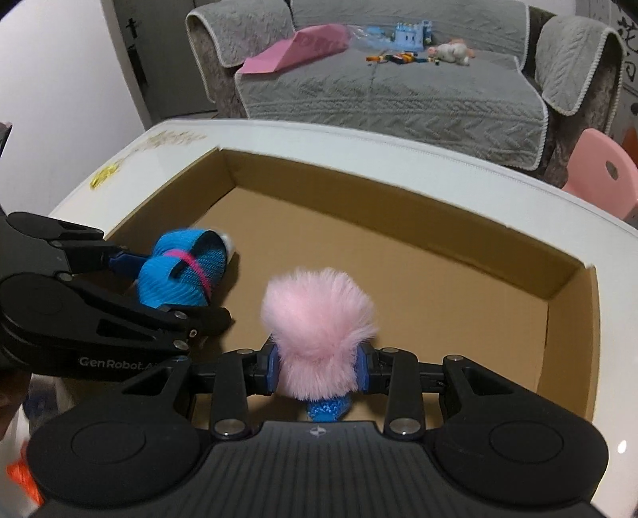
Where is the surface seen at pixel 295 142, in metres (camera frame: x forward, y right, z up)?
(0.350, -0.028, 0.164)

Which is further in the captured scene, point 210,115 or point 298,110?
point 210,115

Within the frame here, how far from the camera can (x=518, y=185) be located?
256 mm

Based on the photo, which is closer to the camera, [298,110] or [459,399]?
[459,399]

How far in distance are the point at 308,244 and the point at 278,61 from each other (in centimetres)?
105.9

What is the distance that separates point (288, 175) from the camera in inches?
9.39

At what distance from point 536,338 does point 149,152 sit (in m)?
0.57

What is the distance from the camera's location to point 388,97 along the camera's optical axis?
2.699 ft

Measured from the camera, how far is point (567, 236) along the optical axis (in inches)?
8.15

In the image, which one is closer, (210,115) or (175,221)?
(175,221)

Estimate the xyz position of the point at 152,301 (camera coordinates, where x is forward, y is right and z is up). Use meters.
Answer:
(0.155, -0.096, -0.018)

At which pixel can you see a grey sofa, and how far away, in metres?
(391, 92), 0.805 metres

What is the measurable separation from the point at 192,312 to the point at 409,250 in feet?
0.51

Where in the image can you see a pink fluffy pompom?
(317,319)

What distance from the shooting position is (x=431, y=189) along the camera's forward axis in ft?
0.86

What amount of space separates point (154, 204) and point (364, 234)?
6.86 inches

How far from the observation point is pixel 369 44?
94.7cm

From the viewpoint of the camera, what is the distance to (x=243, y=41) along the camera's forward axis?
3.168 feet

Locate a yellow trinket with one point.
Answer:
(104, 175)

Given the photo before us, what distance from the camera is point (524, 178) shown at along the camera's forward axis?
0.27 meters
